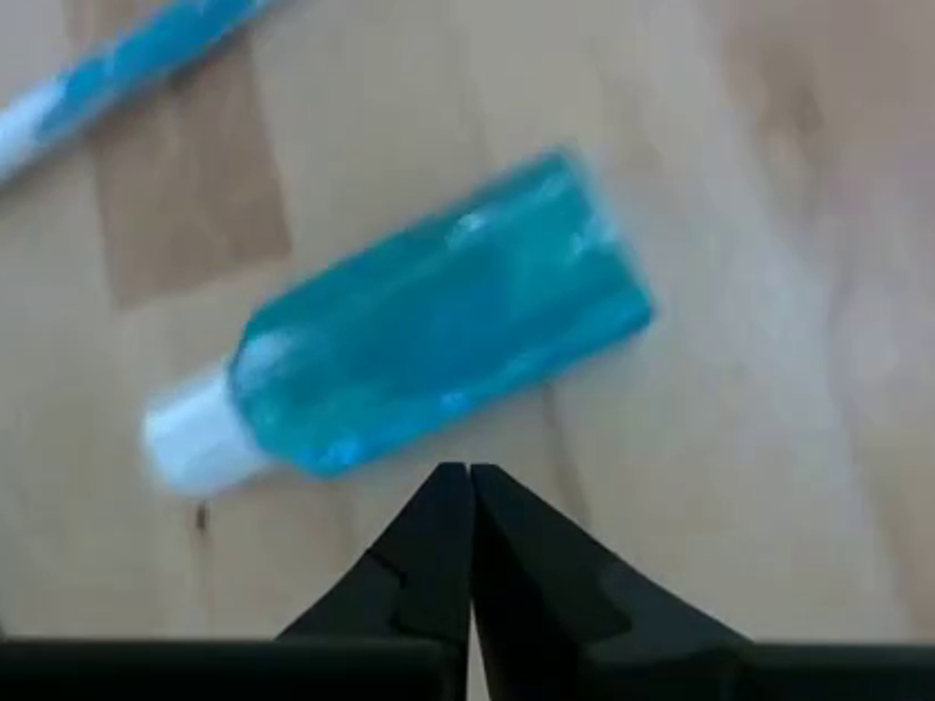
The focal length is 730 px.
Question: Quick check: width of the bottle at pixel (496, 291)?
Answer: 3.4cm.

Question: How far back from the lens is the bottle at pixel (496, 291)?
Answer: 11.6cm.

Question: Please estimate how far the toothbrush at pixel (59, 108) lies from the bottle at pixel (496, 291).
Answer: 11.4cm.

